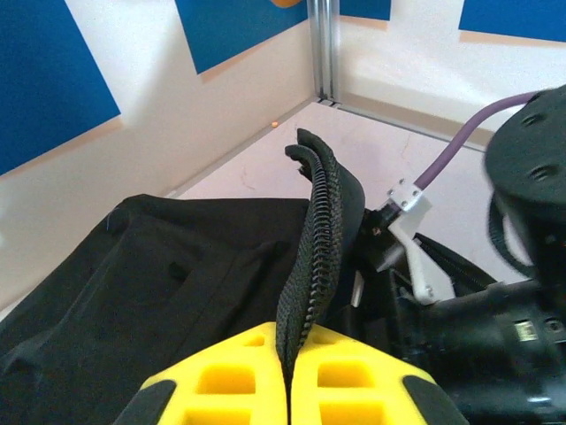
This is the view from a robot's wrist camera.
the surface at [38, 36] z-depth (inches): 13.7
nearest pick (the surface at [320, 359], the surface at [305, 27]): surface at [320, 359]
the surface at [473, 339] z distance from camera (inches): 5.5
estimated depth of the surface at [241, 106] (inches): 23.2
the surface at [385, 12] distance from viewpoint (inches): 22.0
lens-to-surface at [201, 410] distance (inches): 2.3
